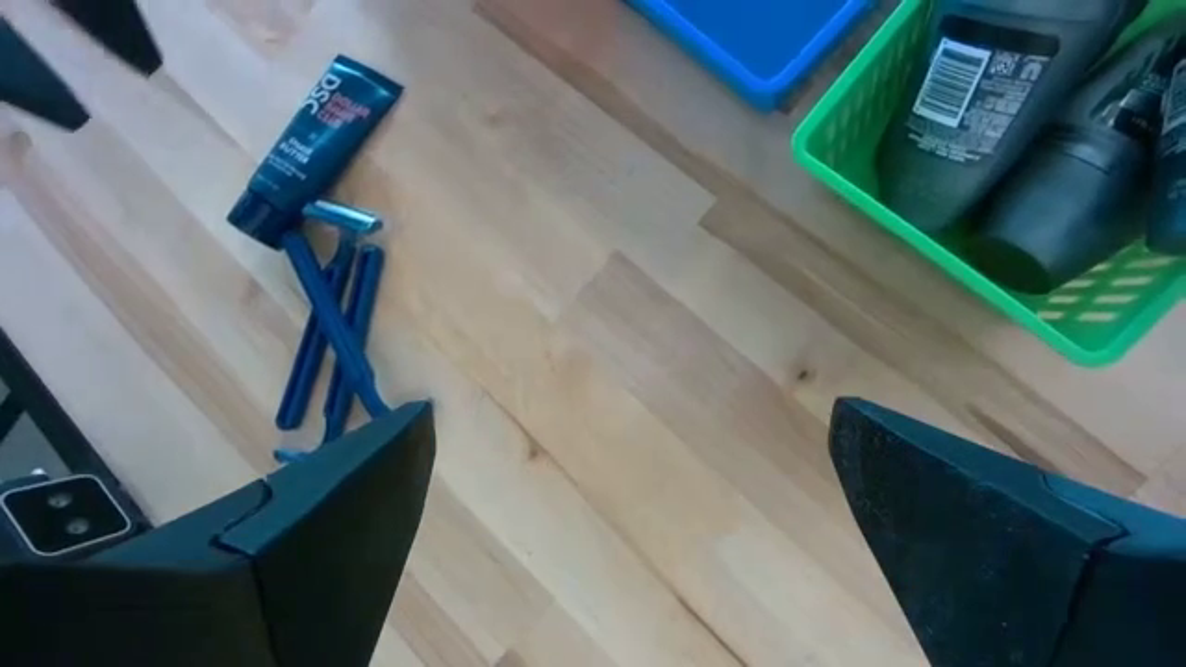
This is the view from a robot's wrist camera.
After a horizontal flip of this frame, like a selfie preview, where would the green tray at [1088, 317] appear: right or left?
left
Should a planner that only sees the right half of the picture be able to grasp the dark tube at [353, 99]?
no
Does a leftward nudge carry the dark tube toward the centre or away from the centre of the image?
away from the centre
